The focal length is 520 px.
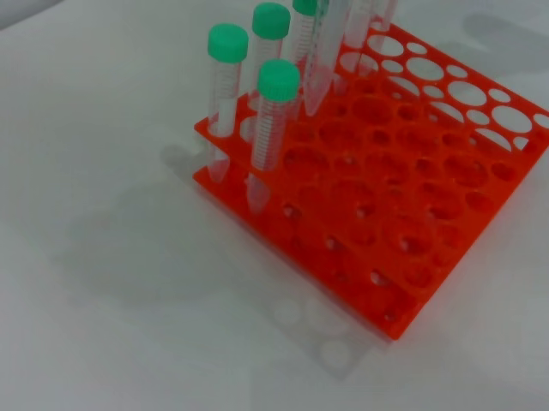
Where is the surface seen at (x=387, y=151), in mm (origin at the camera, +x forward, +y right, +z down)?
(337, 76, -37)

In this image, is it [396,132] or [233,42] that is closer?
[233,42]

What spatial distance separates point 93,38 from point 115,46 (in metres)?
0.020

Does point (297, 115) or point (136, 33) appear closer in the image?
point (297, 115)

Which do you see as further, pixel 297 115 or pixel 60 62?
pixel 60 62

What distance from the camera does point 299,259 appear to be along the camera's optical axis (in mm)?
319

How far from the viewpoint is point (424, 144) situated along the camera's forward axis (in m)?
0.354

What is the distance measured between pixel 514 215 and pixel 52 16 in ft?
1.310

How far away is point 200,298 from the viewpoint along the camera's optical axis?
0.303 metres

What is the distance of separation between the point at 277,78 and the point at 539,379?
228mm

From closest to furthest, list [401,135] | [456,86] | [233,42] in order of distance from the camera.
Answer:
[233,42], [401,135], [456,86]

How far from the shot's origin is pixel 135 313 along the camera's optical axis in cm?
29.1

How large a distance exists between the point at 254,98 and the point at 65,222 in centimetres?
13.9

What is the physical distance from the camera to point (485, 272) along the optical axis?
0.346 metres

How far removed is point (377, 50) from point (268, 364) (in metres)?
0.256

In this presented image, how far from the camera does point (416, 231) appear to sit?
1.016ft

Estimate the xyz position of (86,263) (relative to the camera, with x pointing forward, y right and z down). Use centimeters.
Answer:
(30.6, -10.6, 3.2)

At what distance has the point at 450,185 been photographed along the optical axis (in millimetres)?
321

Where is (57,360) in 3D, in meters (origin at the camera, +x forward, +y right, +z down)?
(0.269, -0.108, 0.078)

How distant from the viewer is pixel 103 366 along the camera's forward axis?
271mm

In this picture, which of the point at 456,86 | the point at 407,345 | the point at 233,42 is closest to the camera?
the point at 233,42

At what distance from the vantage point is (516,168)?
0.337 meters

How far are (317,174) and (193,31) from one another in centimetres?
22.2
